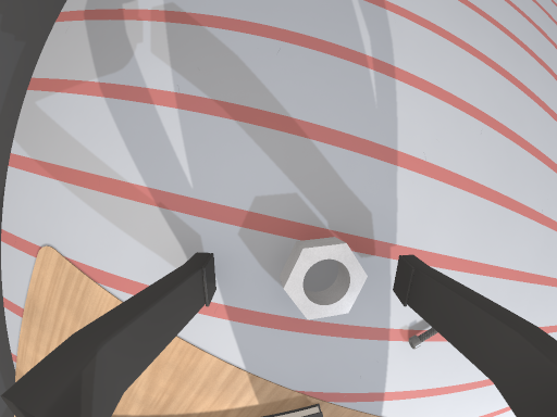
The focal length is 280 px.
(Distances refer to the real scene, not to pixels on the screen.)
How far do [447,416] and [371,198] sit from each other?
23.4 centimetres

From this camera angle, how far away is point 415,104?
0.510 ft

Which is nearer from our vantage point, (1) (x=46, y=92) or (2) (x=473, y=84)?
(1) (x=46, y=92)

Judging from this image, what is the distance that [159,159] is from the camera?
0.14 metres

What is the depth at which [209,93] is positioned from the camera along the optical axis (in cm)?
14.3

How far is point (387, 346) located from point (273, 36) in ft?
0.70

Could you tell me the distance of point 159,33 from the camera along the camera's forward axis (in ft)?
0.45

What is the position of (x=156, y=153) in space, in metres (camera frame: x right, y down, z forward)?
(-0.068, -0.030, 0.142)

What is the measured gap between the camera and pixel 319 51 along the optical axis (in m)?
0.15

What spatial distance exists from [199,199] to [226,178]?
1.9cm

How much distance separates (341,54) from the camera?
5.86 inches

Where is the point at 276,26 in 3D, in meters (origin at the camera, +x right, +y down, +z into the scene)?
(-0.001, -0.110, 0.144)

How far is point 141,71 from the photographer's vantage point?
0.14 meters

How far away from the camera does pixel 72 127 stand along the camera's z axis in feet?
0.44

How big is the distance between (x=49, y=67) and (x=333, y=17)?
0.20m

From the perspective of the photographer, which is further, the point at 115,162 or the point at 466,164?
the point at 466,164

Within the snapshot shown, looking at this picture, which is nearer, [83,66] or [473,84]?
[83,66]
